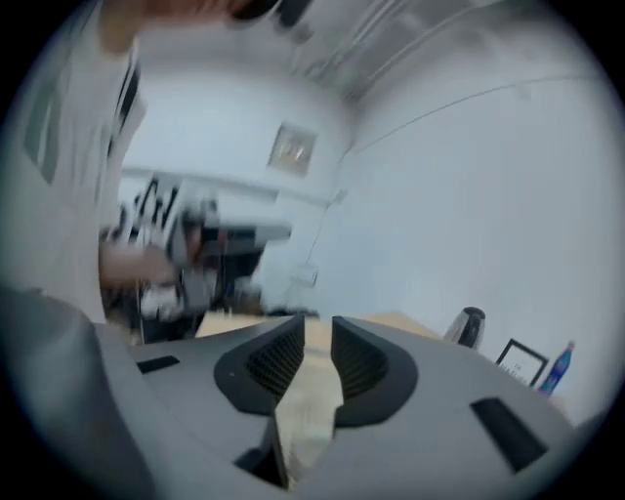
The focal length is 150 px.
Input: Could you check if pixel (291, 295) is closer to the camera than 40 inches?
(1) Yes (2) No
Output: 2
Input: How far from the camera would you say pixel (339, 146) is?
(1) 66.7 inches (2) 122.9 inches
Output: 1
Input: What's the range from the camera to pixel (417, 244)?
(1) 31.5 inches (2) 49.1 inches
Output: 1
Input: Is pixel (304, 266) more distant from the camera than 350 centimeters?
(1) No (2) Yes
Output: 1
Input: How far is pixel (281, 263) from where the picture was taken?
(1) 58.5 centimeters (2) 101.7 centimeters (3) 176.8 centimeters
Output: 3
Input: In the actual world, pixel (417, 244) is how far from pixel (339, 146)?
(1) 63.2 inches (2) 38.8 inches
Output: 1
